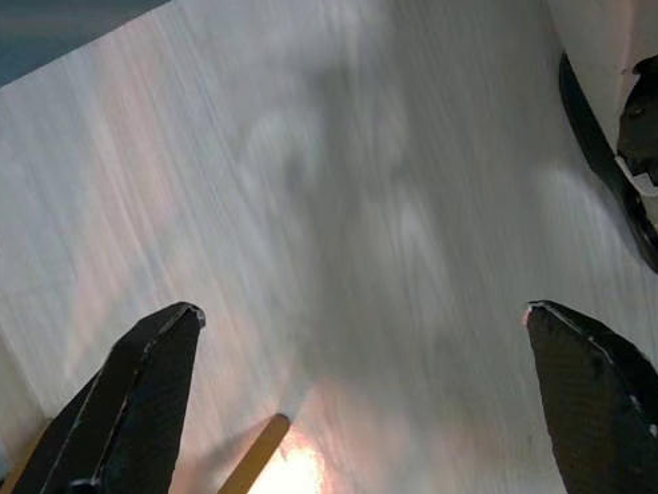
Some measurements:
1. Need depth of pixel x=379, y=6 from the camera.
44.8 centimetres
2. Need depth of pixel x=445, y=439 from the camera.
52.5 centimetres
3. Need depth of pixel x=418, y=370 from the camera.
51.7 centimetres
4. Need depth of pixel x=198, y=99 from the camera.
51.9 centimetres
5. Need depth of pixel x=346, y=365 from the camera.
54.1 centimetres
6. Need depth of pixel x=11, y=419 from the camera.
71.5 centimetres
7. What's the straight distance from pixel x=379, y=6 over to pixel x=650, y=430?
43.7 centimetres
8. Distance of pixel x=650, y=430 from the lens?
7.0 centimetres
